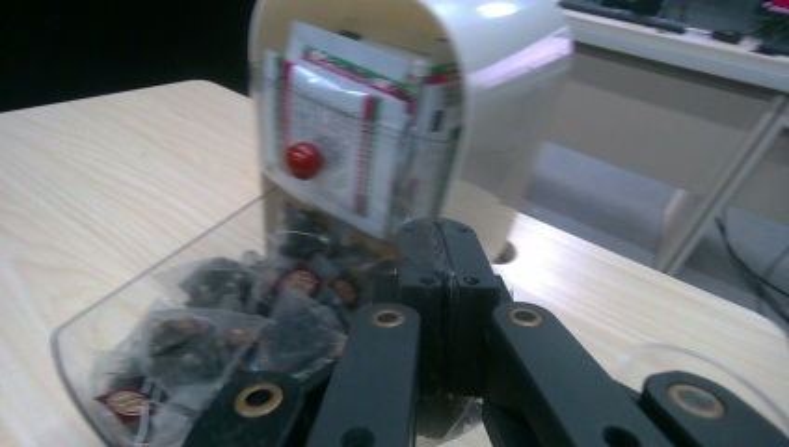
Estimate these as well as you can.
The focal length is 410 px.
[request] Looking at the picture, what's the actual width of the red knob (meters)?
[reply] 0.017 meters
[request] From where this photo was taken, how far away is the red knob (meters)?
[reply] 0.183 meters
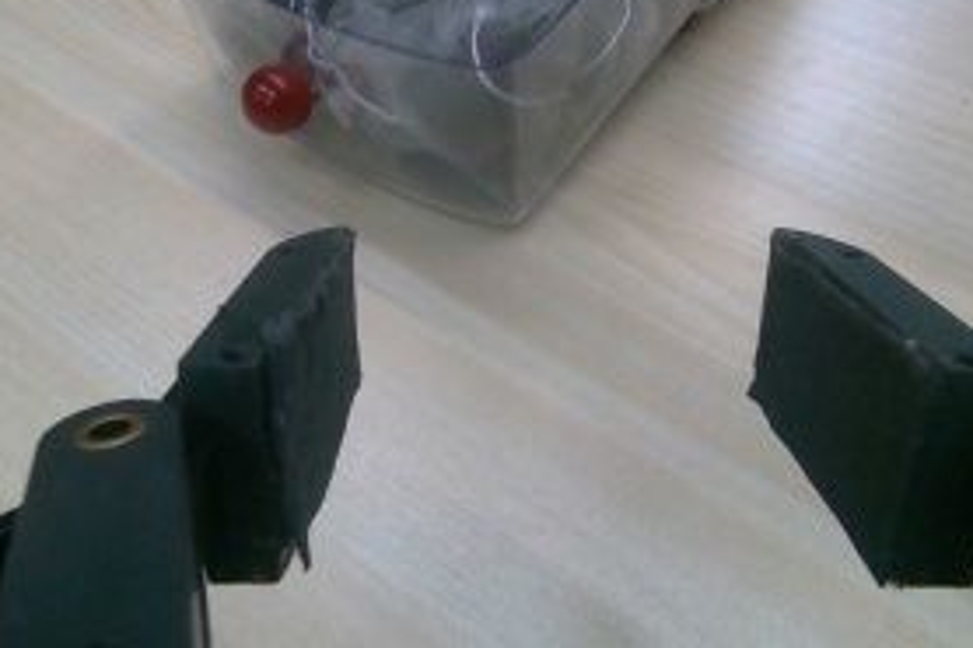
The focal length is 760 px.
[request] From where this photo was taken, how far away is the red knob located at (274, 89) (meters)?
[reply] 0.183 meters
